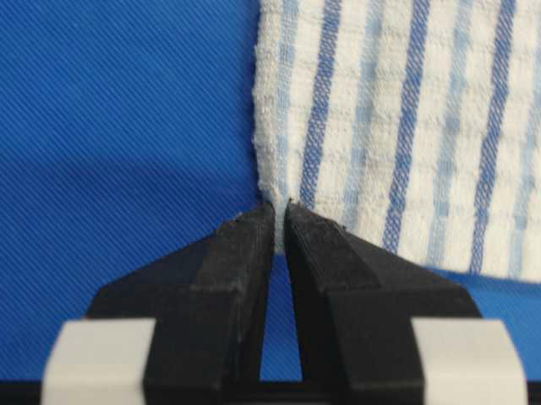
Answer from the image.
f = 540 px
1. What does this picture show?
A close-up of a gripper's two dark fingers at the edge of a striped cloth that lies on a blue surface.
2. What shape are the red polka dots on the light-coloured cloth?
It has stripes, not red polka dots.
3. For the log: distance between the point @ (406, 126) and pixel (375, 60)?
0.024 meters.
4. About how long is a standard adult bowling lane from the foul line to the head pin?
About 18 metres (60 feet).
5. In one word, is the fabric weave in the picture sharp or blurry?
Sharp
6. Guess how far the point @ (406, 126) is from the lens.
0.177 meters.
